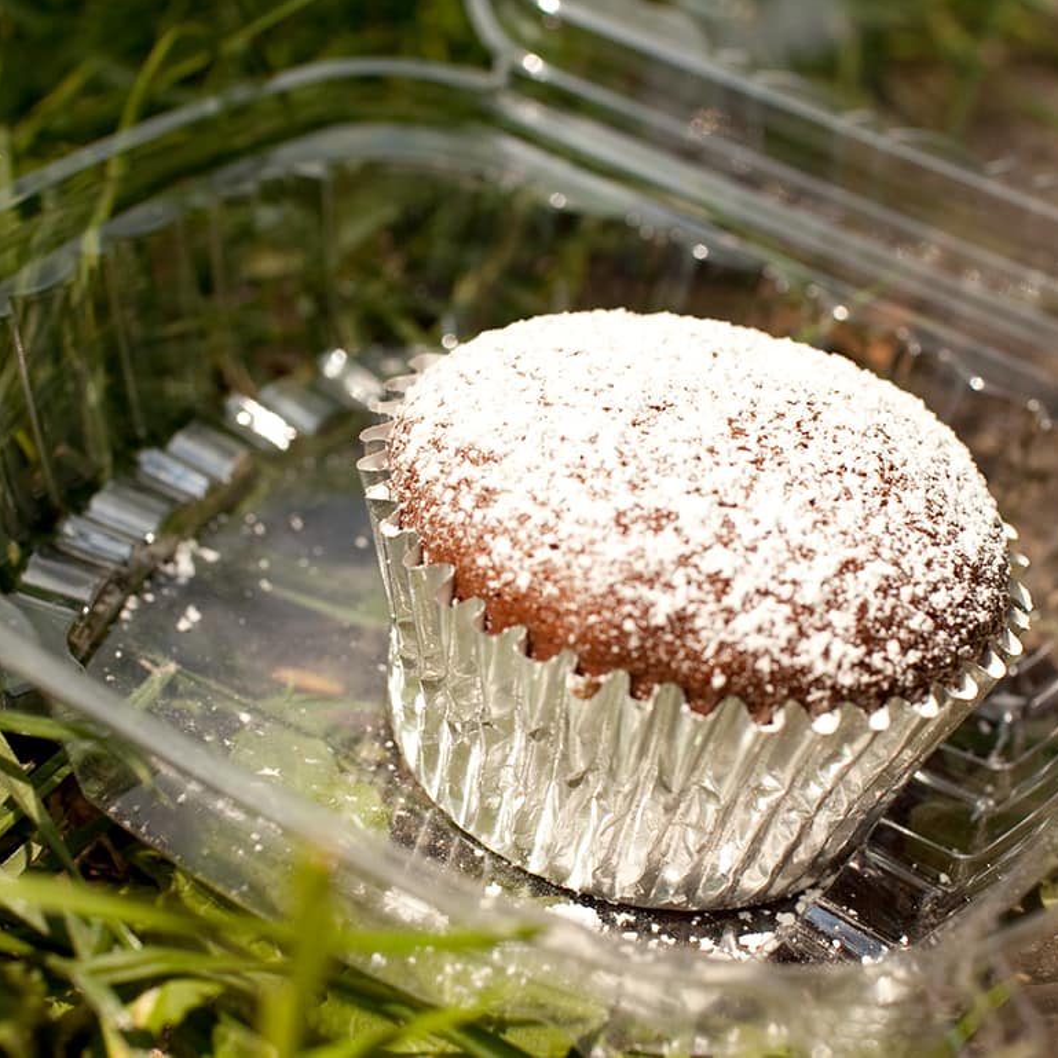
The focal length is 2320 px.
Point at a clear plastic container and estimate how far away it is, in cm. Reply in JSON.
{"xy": [295, 571], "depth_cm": 28.5}
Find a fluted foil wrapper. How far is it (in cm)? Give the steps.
Pixel: (636, 754)
Edge pixels: (394, 691), (878, 812)
Size in the image = sqrt((878 - 394)^2 + (812 - 691)^2) = 499 px
Real size: about 5.2 cm
Depth = focal length * real size / size in the image = 2320 * 5.2 / 499 = 24.2 cm
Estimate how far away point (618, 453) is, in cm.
23.6
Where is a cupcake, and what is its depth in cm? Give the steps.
Pixel: (678, 600)
Edge pixels: (372, 519), (1002, 674)
Size in the image = sqrt((1002 - 372)^2 + (674 - 519)^2) = 649 px
Real size: about 6.6 cm
Depth = focal length * real size / size in the image = 2320 * 6.6 / 649 = 23.6 cm
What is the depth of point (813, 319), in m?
0.309
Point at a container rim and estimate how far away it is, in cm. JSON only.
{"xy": [63, 683], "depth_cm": 21.8}
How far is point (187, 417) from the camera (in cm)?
30.3
